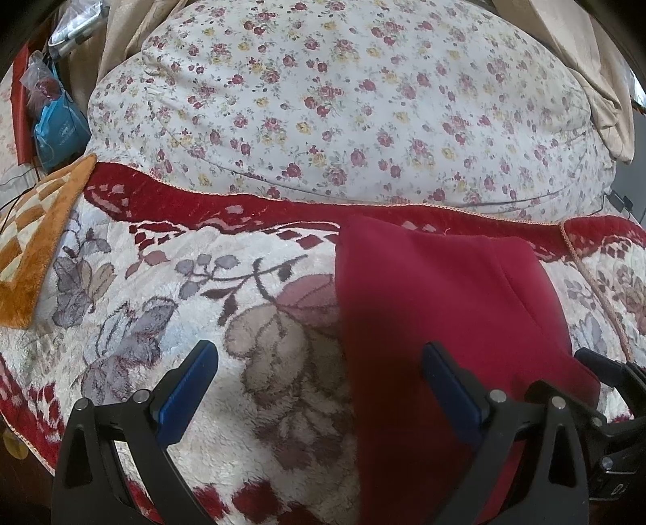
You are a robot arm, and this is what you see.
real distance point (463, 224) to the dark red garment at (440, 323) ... 327mm
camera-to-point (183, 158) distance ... 395mm
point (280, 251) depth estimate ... 280mm
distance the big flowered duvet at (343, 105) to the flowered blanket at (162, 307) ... 408mm
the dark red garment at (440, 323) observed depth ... 133mm
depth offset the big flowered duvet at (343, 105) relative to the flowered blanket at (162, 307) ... 162mm
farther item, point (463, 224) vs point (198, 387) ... point (463, 224)
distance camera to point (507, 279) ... 157mm
